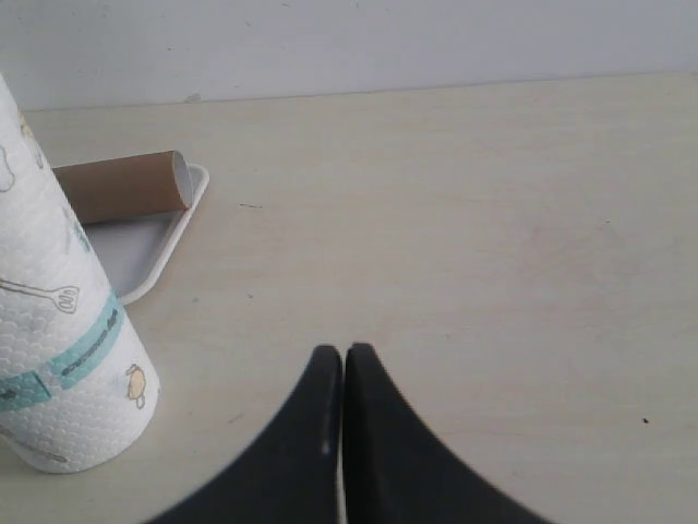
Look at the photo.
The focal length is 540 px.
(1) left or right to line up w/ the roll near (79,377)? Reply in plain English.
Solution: Left.
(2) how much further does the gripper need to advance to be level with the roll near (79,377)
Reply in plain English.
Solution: 4.6 inches forward.
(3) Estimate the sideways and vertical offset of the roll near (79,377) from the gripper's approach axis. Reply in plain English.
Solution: You'd move 4.9 inches left and 3.1 inches down.
